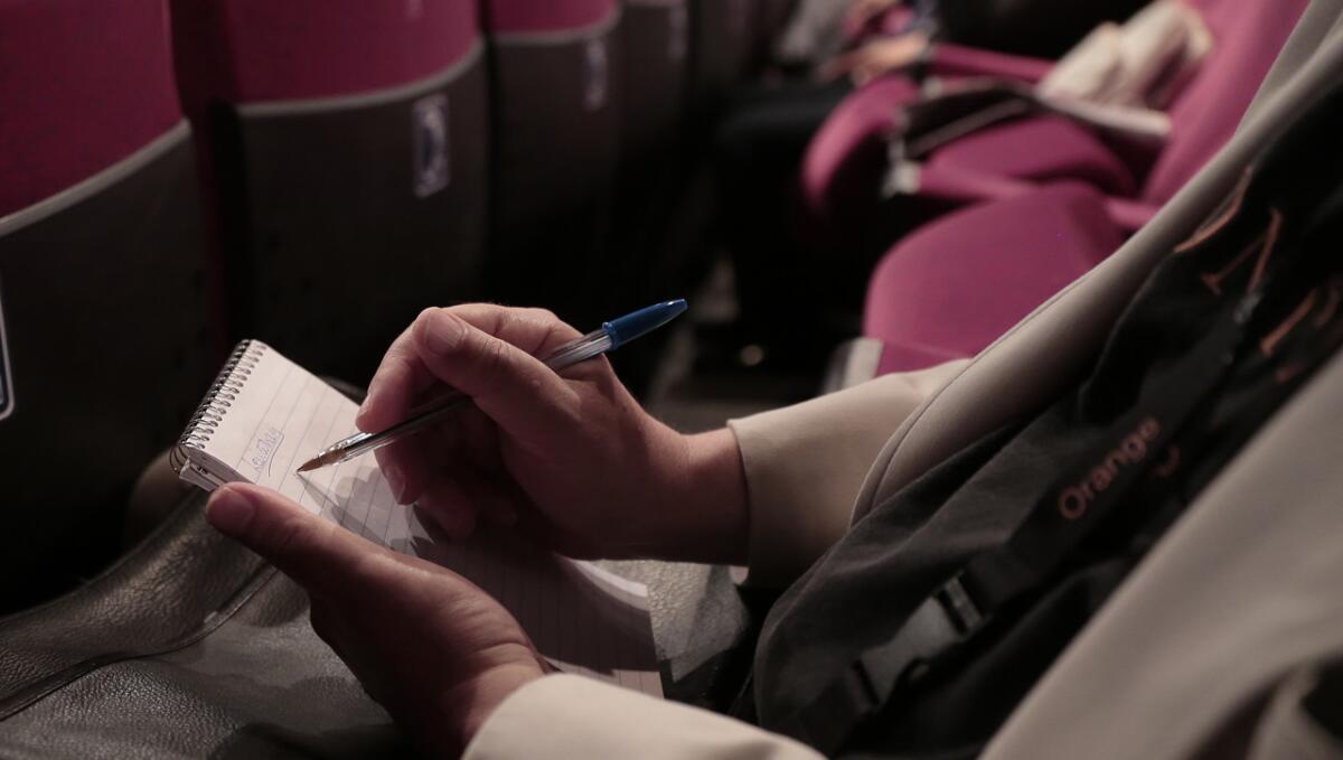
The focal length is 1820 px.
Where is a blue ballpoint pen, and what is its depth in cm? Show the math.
Pixel: (553, 360)
Edge pixels: (298, 470), (683, 303)
Span in the image = √((683 − 298)² + (470 − 303)²) = 420 px
Real span ≈ 12.9 cm
Distance = focal length × real span ÷ span in the image = 1820 × 12.9 ÷ 420 = 55.9 cm
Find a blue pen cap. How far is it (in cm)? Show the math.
Pixel: (642, 321)
Edge pixels: (607, 335), (684, 303)
Span in the image = √((684 − 607)² + (335 − 303)²) = 83 px
Real span ≈ 2.6 cm
Distance = focal length × real span ÷ span in the image = 1820 × 2.6 ÷ 83 = 57.0 cm
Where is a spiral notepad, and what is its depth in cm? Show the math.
Pixel: (362, 503)
Edge pixels: (208, 394), (656, 664)
Span in the image = √((656 − 208)² + (664 − 394)²) = 523 px
Real span ≈ 15.5 cm
Distance = focal length × real span ÷ span in the image = 1820 × 15.5 ÷ 523 = 53.9 cm
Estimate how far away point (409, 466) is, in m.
0.551
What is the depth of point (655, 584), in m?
0.607
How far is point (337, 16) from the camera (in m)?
0.763
